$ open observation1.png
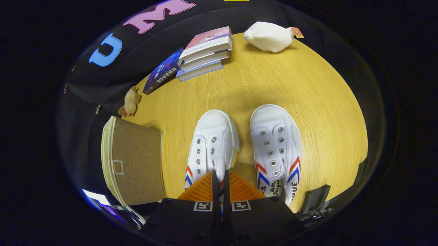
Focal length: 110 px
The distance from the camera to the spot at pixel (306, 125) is 17 cm.
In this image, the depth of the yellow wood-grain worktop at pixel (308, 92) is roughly 18 cm.
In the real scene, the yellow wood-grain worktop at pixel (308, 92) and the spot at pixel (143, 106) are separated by 62 cm, point to point.
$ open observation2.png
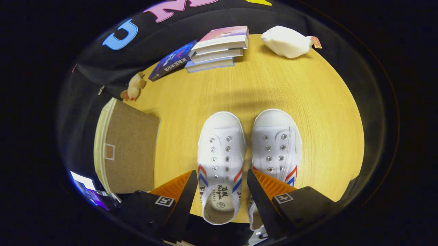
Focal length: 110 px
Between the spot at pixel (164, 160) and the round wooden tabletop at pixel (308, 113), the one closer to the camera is the round wooden tabletop at pixel (308, 113).
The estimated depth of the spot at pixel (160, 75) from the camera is 39 cm.
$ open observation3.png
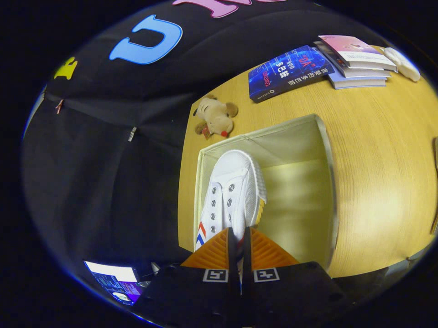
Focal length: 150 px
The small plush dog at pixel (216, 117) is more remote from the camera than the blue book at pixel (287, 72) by 16 cm.
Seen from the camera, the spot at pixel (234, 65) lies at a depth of 52 cm.
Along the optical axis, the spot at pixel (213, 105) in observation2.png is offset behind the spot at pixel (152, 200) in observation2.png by 20 cm.
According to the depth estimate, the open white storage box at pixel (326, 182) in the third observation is 23 cm from the camera.
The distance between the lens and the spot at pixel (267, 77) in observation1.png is 23 cm.
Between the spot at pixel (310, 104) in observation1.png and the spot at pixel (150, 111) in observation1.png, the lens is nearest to the spot at pixel (310, 104) in observation1.png.
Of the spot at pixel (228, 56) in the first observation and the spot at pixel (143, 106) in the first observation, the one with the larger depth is the spot at pixel (143, 106) in the first observation.
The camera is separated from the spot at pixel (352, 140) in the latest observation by 20 cm.
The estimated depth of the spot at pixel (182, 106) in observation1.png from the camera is 31 cm.
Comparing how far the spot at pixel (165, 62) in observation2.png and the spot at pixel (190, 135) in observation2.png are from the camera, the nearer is the spot at pixel (190, 135) in observation2.png.
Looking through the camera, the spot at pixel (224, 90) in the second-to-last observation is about 26 cm away.
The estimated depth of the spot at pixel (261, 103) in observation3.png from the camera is 41 cm.
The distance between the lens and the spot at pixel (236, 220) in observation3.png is 13 cm.
